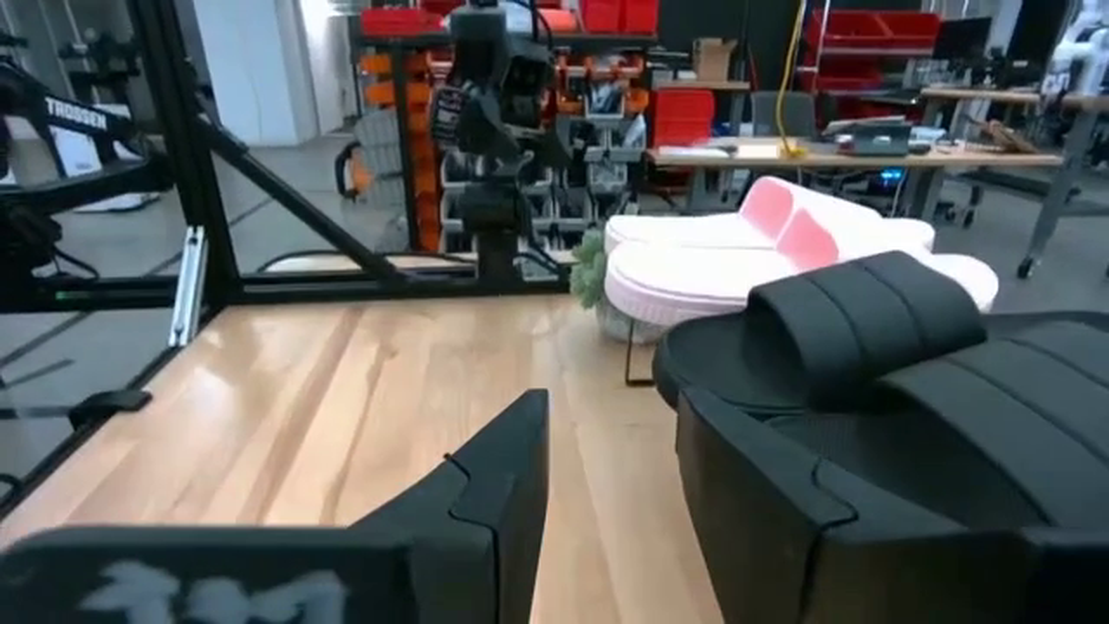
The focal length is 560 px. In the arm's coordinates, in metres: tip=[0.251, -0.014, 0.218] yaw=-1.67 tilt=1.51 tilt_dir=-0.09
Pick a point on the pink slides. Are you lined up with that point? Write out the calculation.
Pink slides: pixel (775, 229)
Going straight down, the gripper lands: below the picture
Offset right in the picture ≈ 0.152 m
Offset up in the picture ≈ 0.318 m
Picture right, in the arm's axes = (cos(yaw), sin(yaw)) = (cos(-1.67), sin(-1.67)) = (-0.099, -0.995)
Picture up, in the arm's axes = (-sin(yaw), cos(yaw)) = (0.995, -0.099)
Move = offset right × picture right + offset up × picture up = 0.152 × (-0.099, -0.995) + 0.318 × (0.995, -0.099) = (0.301, -0.183) m
Target = tip + move = (0.251, -0.014) + (0.301, -0.183) = (0.552, -0.197) m
Distance to move = √(0.301² + (-0.183)²) = 0.352 m
Lined up (within 0.02 m)? 0.352 ≥ 0.02, so no
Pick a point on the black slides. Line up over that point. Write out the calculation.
Black slides: pixel (875, 312)
Going straight down, the gripper lands: below the picture
Offset right in the picture ≈ 0.123 m
Offset up in the picture ≈ 0.122 m
Picture right, in the arm's axes = (cos(yaw), sin(yaw)) = (cos(-1.67), sin(-1.67)) = (-0.099, -0.995)
Picture up, in the arm's axes = (-sin(yaw), cos(yaw)) = (0.995, -0.099)
Move = offset right × picture right + offset up × picture up = 0.123 × (-0.099, -0.995) + 0.122 × (0.995, -0.099) = (0.109, -0.134) m
Target = tip + move = (0.251, -0.014) + (0.109, -0.134) = (0.360, -0.148) m
Distance to move = √(0.109² + (-0.134)²) = 0.173 m
Lined up before the move (within 0.02 m)? 0.173 ≥ 0.02, so no
